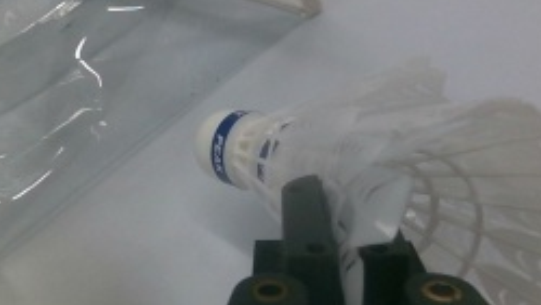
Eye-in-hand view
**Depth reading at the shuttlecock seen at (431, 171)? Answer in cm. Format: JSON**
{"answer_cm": 15.9}

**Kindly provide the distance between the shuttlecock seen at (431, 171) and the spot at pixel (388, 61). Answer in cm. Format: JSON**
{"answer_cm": 8.5}

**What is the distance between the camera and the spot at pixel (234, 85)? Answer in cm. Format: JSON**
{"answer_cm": 24.8}

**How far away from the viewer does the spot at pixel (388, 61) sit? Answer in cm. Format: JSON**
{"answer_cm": 22.8}

